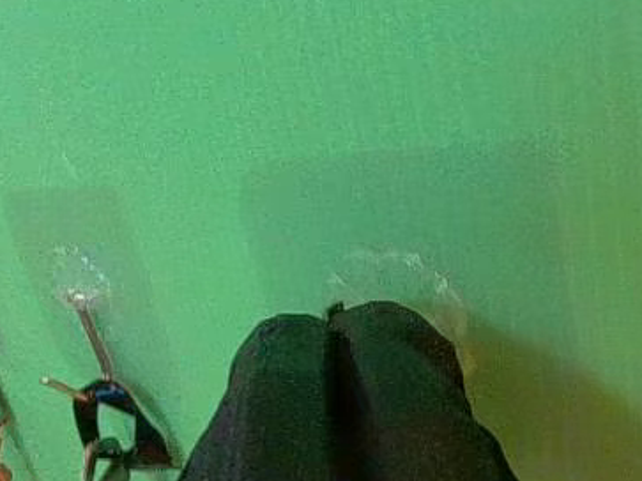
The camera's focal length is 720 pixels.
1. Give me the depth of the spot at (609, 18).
0.078 m
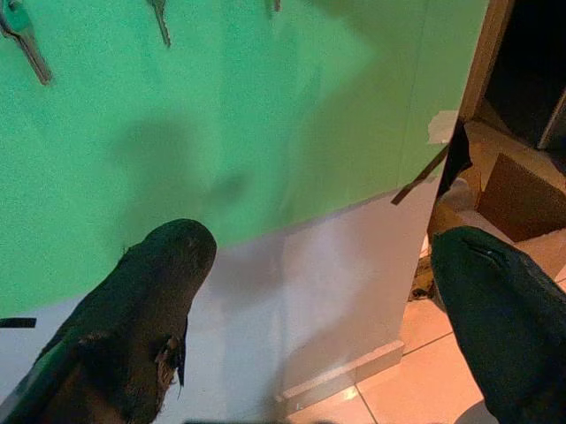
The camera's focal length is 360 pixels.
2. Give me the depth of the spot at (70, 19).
0.247 m
